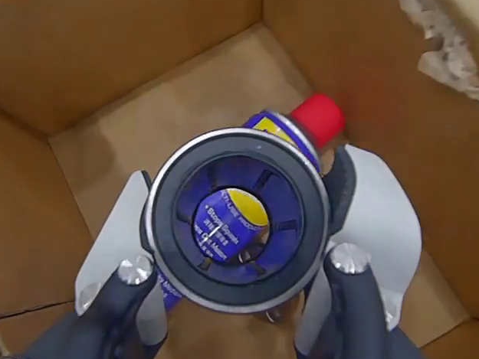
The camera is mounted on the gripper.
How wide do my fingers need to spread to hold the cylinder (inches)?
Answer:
1.9 in.
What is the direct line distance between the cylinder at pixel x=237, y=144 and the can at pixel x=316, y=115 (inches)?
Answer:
7.2 in.
